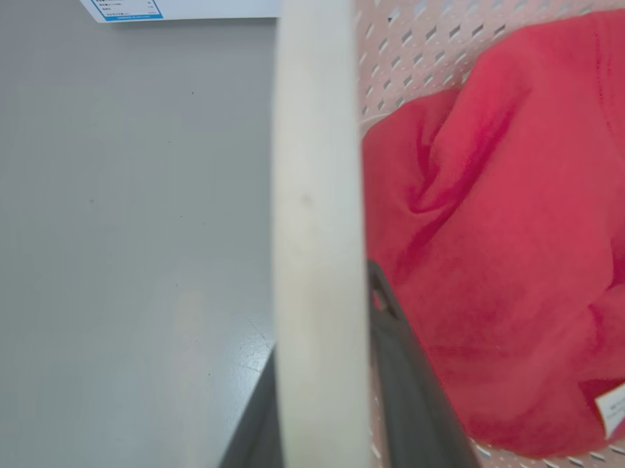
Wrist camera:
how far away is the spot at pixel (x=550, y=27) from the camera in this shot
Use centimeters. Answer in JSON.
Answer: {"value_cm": 12.8}
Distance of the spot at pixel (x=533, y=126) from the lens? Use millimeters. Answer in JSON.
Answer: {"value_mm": 123}
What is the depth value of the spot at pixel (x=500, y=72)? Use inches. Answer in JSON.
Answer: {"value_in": 5.1}
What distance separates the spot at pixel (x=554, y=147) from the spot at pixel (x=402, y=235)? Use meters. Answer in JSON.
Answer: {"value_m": 0.069}
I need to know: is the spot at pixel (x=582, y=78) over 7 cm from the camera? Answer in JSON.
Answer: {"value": true}
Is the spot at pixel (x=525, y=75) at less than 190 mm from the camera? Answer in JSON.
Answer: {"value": true}
